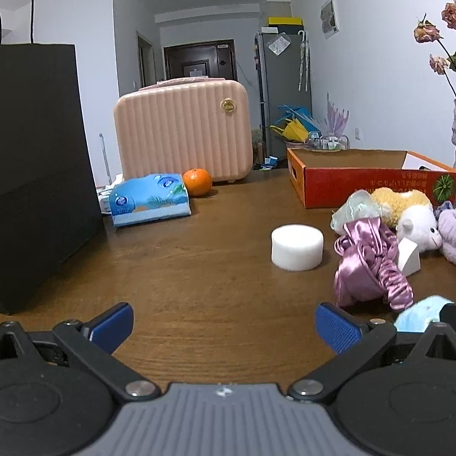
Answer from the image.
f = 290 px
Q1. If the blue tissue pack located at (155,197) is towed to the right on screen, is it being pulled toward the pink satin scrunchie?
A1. yes

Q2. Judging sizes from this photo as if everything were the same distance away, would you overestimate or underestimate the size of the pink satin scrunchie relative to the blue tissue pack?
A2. overestimate

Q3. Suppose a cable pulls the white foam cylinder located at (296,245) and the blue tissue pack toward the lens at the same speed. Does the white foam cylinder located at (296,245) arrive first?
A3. yes

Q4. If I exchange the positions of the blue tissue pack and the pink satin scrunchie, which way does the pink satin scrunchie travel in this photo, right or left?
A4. left

